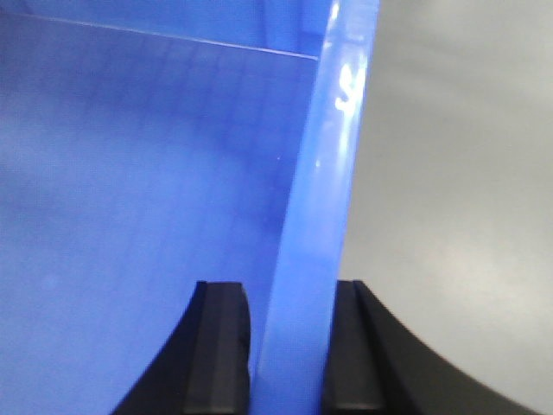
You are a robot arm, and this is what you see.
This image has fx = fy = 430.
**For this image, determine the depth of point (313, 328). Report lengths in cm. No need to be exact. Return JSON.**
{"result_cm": 10}

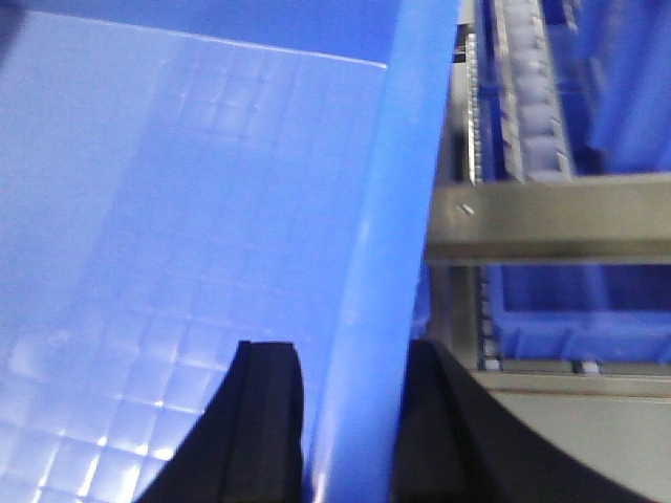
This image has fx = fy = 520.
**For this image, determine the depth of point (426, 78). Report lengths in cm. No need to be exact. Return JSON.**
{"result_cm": 16}

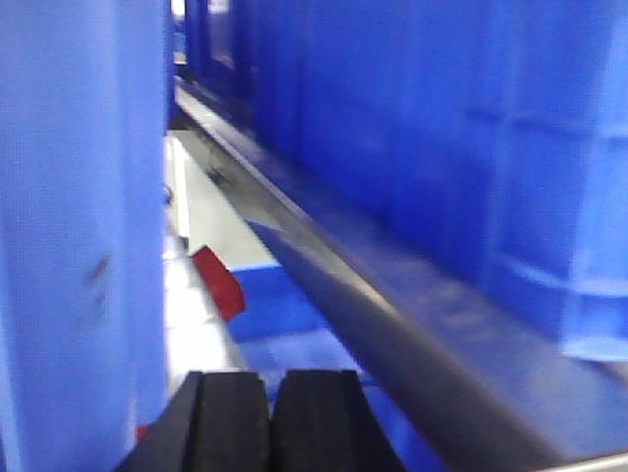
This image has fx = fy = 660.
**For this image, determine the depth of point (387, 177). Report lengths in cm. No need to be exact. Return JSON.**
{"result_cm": 36}

